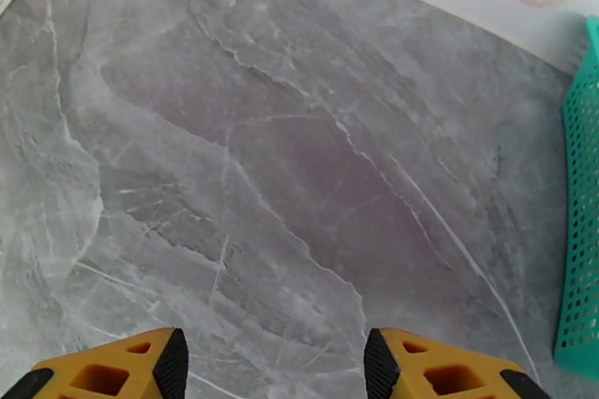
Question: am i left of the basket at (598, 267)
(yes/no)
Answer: Yes.

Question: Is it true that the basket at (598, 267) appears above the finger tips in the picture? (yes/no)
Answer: Yes.

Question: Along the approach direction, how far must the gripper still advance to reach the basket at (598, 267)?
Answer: 0.08 m.

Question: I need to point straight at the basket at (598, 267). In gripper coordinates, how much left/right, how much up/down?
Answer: Right by 0.24 m, then down by 0.09 m.

